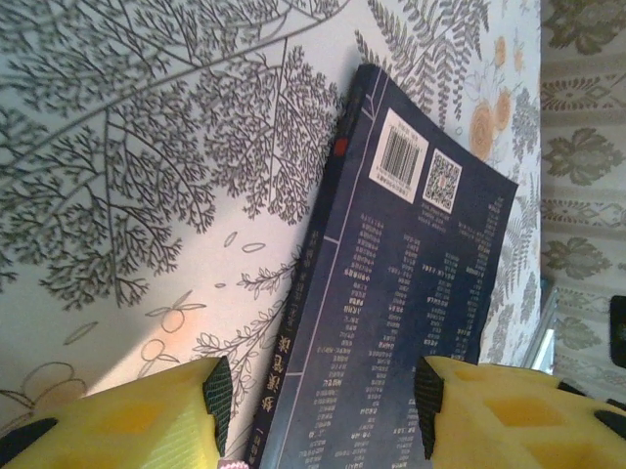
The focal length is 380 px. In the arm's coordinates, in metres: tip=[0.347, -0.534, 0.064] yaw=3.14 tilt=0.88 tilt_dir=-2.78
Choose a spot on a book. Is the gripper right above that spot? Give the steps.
Book: at (392, 287)
Where the gripper would land: (226, 330)
Gap right in the image ≈ 0.077 m
Gap up in the image ≈ -0.003 m
Image right, in the arm's axes = (cos(yaw), sin(yaw)) = (cos(3.14), sin(3.14)) = (-1.000, 0.002)
Image up, in the arm's axes = (-sin(yaw), cos(yaw)) = (-0.002, -1.000)
Move = gap right × image right + gap up × image up = 0.077 × (-1.000, 0.002) + (-0.003) × (-0.002, -1.000) = (-0.077, 0.003) m
New position = tip + move = (0.347, -0.534) + (-0.077, 0.003) = (0.270, -0.531) m
Distance to move = √((-0.077)² + 0.003²) = 0.077 m
Lined up (within 0.02 m)? 0.077 ≥ 0.02, so no
